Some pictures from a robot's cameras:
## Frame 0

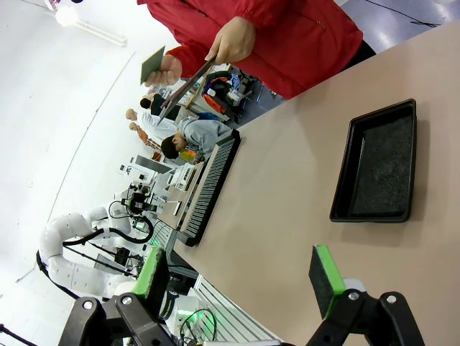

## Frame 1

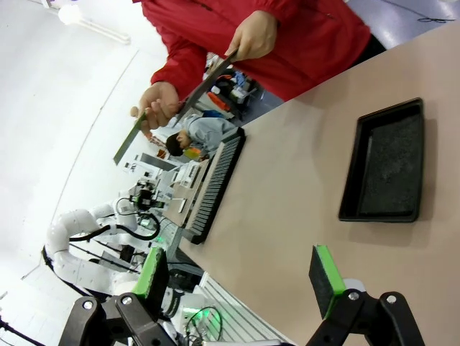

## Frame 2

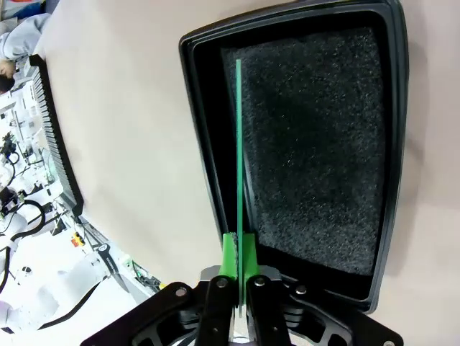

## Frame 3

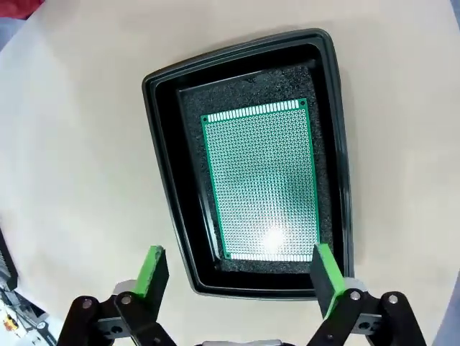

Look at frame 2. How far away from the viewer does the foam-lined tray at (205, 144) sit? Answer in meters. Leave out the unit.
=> 0.18
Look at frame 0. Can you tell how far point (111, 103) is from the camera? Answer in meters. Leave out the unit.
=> 5.02
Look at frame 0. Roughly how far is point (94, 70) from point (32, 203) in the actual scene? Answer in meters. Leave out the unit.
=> 3.13
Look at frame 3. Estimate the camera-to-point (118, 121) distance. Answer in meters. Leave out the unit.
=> 0.23
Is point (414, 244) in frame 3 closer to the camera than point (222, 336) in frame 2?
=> No
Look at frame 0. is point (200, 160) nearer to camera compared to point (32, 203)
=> Yes
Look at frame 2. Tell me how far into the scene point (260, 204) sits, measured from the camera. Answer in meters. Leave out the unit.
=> 0.20
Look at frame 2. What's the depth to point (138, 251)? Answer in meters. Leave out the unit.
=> 0.50
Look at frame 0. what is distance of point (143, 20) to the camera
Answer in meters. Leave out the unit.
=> 4.11
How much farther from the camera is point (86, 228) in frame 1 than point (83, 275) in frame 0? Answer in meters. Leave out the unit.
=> 0.17
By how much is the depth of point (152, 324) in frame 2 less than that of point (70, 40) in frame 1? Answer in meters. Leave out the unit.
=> 4.41
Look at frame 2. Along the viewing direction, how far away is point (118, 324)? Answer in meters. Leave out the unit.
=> 0.08
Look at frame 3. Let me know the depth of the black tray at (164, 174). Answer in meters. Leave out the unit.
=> 0.19
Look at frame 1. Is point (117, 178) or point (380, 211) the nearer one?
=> point (380, 211)
